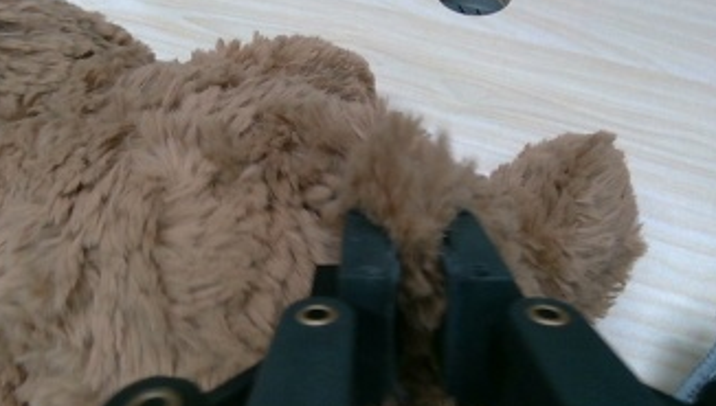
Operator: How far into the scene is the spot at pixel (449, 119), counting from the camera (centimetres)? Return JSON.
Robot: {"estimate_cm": 26.0}
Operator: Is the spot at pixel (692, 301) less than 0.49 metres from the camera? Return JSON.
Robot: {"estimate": true}
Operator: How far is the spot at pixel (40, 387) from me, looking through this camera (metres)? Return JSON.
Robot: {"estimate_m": 0.091}
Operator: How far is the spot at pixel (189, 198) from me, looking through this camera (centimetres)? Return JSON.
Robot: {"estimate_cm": 10.4}
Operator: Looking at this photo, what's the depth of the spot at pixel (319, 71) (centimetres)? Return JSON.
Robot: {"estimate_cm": 13.3}
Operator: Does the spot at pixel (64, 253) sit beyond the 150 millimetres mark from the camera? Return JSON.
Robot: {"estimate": false}
